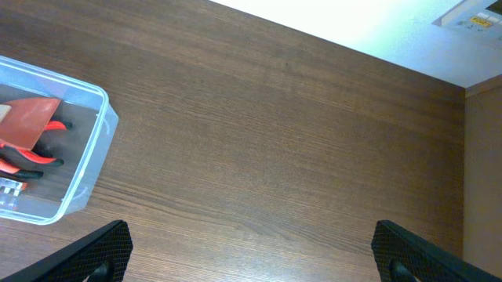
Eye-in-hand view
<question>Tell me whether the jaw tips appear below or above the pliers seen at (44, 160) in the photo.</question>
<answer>below</answer>
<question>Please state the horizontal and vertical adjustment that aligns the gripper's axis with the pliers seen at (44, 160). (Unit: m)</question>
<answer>left by 0.303 metres, down by 0.110 metres</answer>
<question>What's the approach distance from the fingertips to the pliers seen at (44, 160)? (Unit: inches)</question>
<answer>around 9.9 inches</answer>
